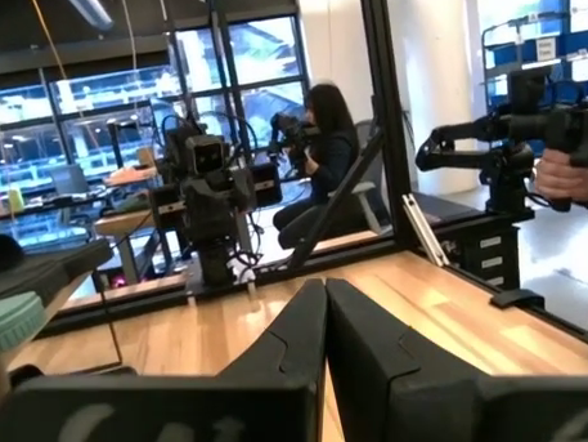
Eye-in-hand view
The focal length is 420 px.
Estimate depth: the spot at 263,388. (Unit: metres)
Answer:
0.034 metres
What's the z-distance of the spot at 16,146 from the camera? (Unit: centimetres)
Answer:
431.4 centimetres
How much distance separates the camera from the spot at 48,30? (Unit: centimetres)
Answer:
425.4 centimetres
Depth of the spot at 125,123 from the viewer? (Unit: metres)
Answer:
4.392 metres
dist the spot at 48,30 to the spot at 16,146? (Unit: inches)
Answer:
49.1 inches
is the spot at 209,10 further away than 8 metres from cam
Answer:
No
